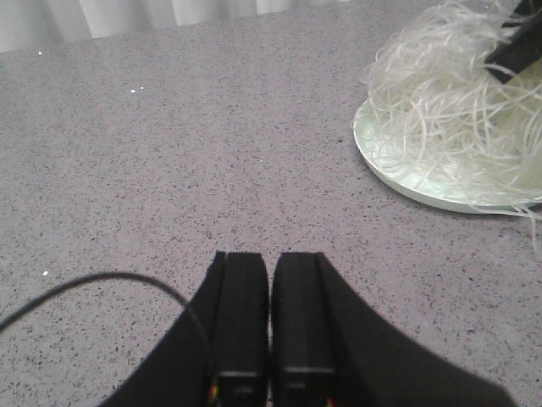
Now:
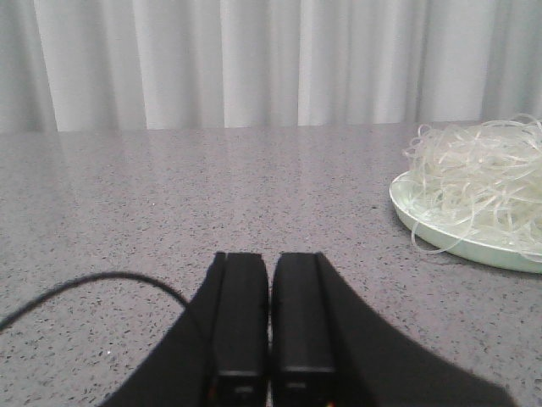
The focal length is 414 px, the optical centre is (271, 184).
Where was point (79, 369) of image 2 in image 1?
[102, 367]
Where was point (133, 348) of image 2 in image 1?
[142, 339]
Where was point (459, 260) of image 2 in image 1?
[415, 204]
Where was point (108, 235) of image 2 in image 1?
[90, 208]
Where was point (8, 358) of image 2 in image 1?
[40, 364]
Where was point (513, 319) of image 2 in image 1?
[457, 268]
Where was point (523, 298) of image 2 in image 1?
[467, 242]
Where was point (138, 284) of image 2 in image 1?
[132, 268]
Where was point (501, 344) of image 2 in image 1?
[444, 297]
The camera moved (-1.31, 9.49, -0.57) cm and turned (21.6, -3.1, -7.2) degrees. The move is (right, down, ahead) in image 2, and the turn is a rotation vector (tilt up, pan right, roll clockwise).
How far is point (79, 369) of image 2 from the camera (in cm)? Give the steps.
In image 1: (102, 367)
Lens distortion: small
Corrected for the turn = (102, 367) rotated by (-21.6, 3.1, 7.2) degrees = (46, 563)
Disparity in y = 563 − 369 = 194 px
Pixels from centre = 563 − 184 = 379 px
Depth = (focal length × move down − pixels from centre × move ahead) ÷ disparity = (414 × 9.49 − 379 × (-0.57)) ÷ 194 = (3928.86 − (-216.03)) ÷ 194 = 4144.89 ÷ 194 = 21.4 cm
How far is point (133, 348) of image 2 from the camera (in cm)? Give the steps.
In image 1: (142, 339)
Lens distortion: small
Corrected for the turn = (142, 339) rotated by (-21.6, 3.1, 7.2) degrees = (104, 529)
Disparity in y = 529 − 348 = 181 px
Pixels from centre = 529 − 184 = 345 px
Depth = (focal length × move down − pixels from centre × move ahead) ÷ disparity = (414 × 9.49 − 345 × (-0.57)) ÷ 181 = (3928.86 − (-196.65)) ÷ 181 = 4125.51 ÷ 181 = 22.8 cm
